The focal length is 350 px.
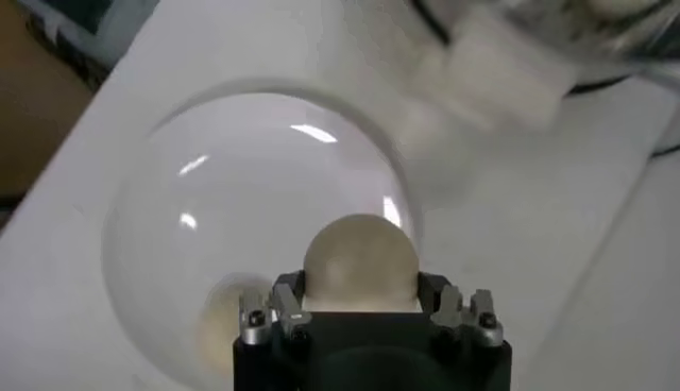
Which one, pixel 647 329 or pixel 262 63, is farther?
pixel 647 329

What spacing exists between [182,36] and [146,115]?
0.297 ft

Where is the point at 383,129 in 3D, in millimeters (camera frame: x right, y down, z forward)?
(45, -78, 401)

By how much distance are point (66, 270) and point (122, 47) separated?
65.8 centimetres

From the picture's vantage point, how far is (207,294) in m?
0.378

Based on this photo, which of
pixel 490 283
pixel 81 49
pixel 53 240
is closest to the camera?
pixel 53 240

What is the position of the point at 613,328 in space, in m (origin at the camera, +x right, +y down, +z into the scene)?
(0.365, 0.178, 0.467)

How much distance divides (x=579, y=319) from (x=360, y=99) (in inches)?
16.06

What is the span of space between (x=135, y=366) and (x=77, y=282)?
108mm

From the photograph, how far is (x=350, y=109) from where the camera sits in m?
0.394

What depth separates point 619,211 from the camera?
0.461 meters

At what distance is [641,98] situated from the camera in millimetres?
458

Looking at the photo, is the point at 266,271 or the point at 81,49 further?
the point at 81,49

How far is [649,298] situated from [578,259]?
0.406 ft

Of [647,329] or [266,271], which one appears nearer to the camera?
[266,271]

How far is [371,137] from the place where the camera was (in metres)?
0.400

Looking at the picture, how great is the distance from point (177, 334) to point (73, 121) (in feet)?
3.108

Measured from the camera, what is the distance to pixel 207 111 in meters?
0.344

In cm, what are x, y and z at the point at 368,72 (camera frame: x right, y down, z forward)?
(2.7, -14.1, 39.5)

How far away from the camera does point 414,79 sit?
0.404 metres

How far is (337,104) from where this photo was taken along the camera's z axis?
0.391 meters

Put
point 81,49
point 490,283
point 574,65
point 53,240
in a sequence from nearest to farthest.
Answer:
point 574,65 < point 53,240 < point 490,283 < point 81,49

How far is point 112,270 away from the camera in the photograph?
1.139ft
